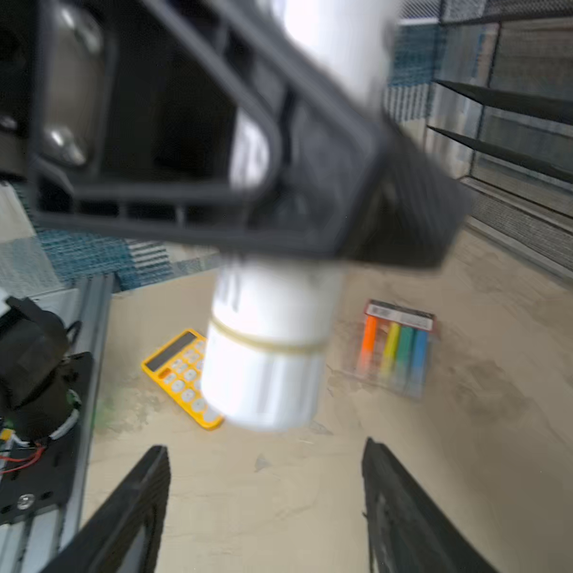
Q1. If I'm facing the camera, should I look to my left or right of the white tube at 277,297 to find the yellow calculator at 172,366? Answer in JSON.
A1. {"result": "right"}

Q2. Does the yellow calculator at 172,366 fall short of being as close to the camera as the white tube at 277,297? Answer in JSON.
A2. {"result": "yes"}

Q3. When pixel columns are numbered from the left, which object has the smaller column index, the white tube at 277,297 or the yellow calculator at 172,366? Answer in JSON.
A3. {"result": "the yellow calculator"}

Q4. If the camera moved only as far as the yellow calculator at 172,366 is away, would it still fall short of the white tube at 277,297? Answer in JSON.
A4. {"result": "no"}

